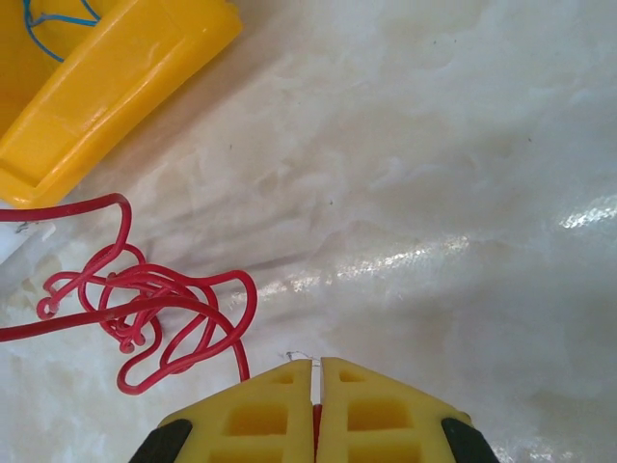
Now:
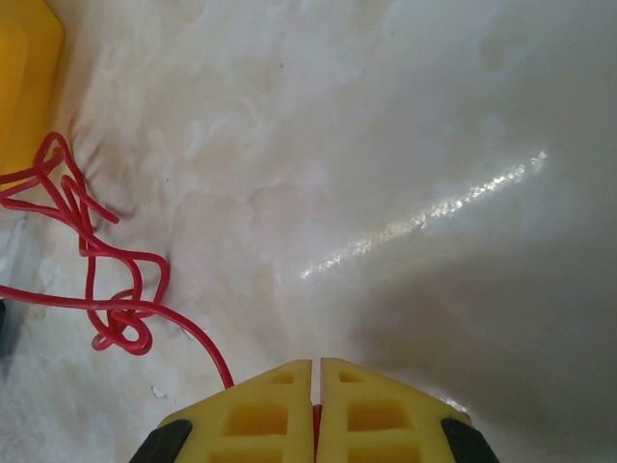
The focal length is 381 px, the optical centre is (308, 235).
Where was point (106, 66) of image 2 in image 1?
[288, 70]
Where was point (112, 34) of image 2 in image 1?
[311, 44]
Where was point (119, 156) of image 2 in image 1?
[267, 161]
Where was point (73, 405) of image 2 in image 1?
[47, 418]
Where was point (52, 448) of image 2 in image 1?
out of view
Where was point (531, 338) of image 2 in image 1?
out of view
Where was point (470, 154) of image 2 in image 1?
out of view
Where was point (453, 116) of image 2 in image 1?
out of view
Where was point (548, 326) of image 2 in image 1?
out of view
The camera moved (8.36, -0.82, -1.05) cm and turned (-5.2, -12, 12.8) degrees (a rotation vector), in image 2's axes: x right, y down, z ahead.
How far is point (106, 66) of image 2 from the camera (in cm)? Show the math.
Same point in image 1: (288, 70)
Lens distortion: small
Without the rotation = (288, 70) rotated by (5.2, 12, -12.8) degrees = (327, 27)
Shift in x = 327 − 106 = 221 px
Pixels from centre = 327 − 308 = 19 px
Depth = (focal length × move right − pixels from centre × move ahead) / shift = (381 × 8.36 − 19 × (-1.05)) / 221 = (3185.16 − (-19.95)) / 221 = 3205.11 / 221 = 14.5 cm
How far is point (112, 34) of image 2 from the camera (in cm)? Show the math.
Same point in image 1: (311, 44)
Lens distortion: small
Without the rotation = (311, 44) rotated by (5.2, 12, -12.8) degrees = (344, -9)
Shift in x = 344 − 112 = 232 px
Pixels from centre = 344 − 308 = 36 px
Depth = (focal length × move right − pixels from centre × move ahead) / shift = (381 × 8.36 − 36 × (-1.05)) / 232 = (3185.16 − (-37.8)) / 232 = 3222.96 / 232 = 13.9 cm
